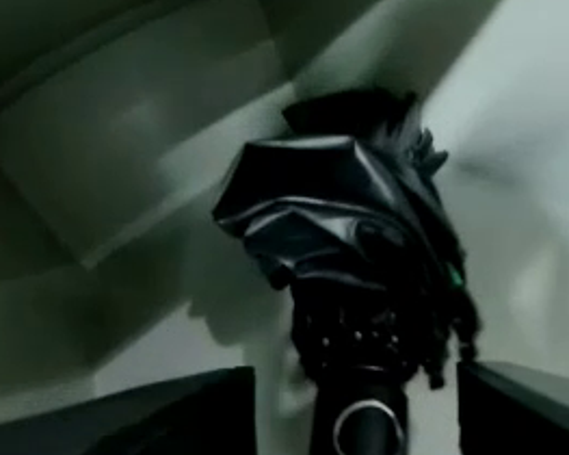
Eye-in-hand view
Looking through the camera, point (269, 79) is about 323 mm away.
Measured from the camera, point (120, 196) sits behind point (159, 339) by 101 mm.
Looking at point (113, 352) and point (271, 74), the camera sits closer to point (113, 352).
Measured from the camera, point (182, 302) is 218 mm away.
